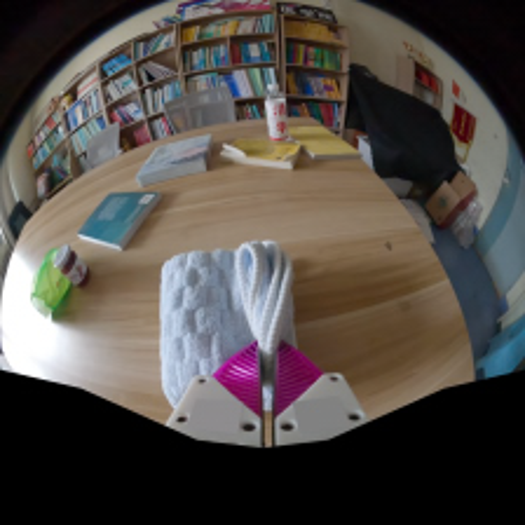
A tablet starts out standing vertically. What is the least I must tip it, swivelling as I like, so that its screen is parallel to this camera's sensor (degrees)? 55
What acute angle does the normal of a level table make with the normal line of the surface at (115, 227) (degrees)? 1
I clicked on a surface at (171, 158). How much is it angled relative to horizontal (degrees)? 2
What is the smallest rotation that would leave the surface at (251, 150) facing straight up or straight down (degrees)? 4
